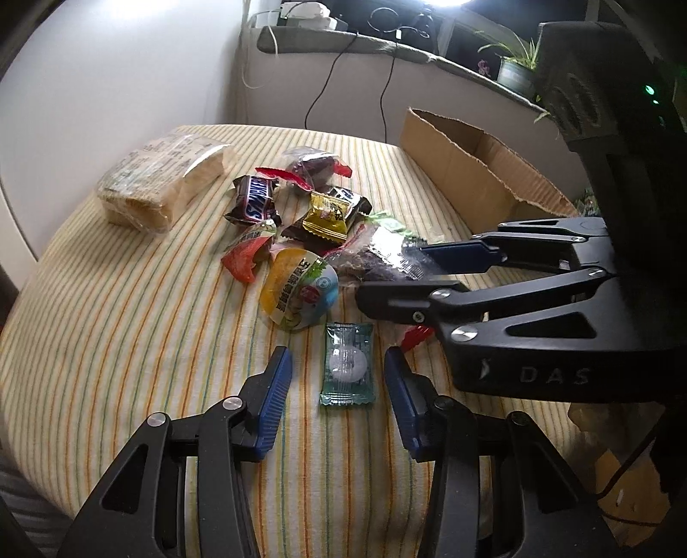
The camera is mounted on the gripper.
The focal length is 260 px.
Where in the image do you see the small teal candy, and how far from the camera (in centimetres)? (347,365), 12 centimeters
